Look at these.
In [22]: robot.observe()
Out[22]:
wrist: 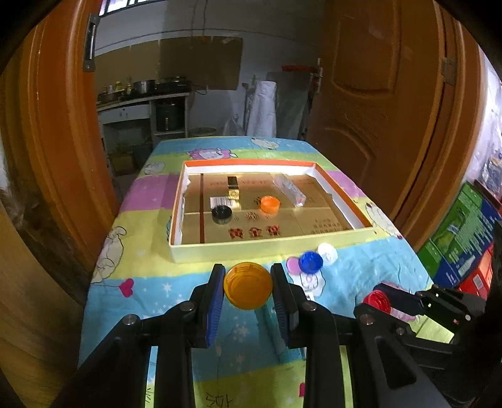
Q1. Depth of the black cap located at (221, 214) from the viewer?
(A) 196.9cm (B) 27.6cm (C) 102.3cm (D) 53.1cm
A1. (B)

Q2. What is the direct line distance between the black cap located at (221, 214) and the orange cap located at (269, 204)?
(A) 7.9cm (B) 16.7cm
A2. (A)

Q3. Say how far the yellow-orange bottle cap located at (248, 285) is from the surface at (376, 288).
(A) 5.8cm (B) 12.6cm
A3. (B)

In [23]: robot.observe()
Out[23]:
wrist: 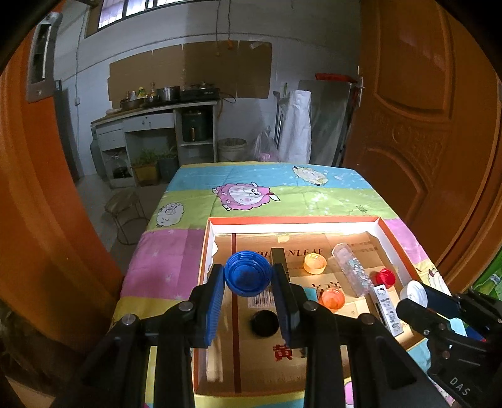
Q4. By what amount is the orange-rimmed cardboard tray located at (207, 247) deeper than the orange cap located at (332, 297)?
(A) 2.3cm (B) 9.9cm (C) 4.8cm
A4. (C)

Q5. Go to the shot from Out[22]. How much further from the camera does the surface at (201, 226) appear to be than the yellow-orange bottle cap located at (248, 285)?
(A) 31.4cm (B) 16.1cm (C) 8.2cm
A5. (B)

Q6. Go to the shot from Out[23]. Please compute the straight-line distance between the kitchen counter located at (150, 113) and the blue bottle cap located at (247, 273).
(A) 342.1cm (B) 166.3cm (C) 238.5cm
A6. (B)

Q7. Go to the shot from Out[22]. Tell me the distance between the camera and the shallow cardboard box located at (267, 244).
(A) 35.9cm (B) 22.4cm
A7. (B)

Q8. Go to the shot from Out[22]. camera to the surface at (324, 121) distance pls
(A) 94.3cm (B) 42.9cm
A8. (A)

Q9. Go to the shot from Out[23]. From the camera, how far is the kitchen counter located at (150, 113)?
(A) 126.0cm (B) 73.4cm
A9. (A)

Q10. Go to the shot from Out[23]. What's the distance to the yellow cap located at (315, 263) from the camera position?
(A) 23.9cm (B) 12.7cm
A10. (A)

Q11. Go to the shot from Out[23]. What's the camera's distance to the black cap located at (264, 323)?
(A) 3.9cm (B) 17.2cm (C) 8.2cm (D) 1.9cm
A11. (B)

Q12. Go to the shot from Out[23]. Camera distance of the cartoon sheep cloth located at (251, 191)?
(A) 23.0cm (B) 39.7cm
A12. (B)

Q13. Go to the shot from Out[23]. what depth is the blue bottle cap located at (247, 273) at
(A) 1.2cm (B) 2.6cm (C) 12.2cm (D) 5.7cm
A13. (C)

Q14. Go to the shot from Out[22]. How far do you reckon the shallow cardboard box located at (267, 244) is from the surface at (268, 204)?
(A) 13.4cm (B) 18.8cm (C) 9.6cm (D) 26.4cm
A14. (C)

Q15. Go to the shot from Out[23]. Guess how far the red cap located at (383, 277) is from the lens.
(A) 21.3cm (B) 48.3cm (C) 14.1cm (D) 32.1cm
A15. (A)

